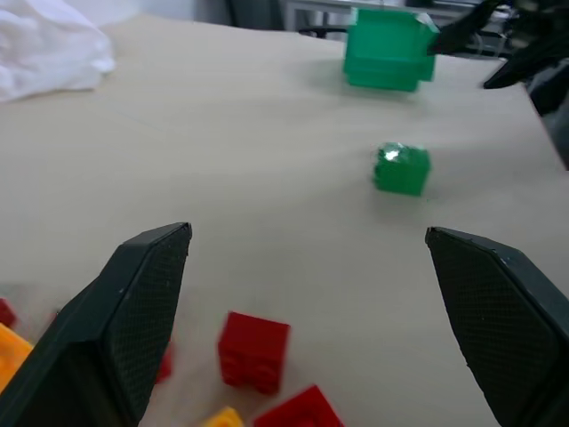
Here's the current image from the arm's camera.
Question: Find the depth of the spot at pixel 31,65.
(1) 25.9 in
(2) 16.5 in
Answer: 2

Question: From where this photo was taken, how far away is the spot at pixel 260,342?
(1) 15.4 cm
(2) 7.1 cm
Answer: 1

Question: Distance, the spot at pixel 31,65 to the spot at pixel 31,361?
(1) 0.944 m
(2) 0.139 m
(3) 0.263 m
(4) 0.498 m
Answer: 4

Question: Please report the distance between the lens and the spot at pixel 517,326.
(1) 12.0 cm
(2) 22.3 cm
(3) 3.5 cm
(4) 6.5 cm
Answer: 4

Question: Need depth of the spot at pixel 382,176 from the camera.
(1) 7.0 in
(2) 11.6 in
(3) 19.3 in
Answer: 2

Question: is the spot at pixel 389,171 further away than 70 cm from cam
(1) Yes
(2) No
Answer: 2

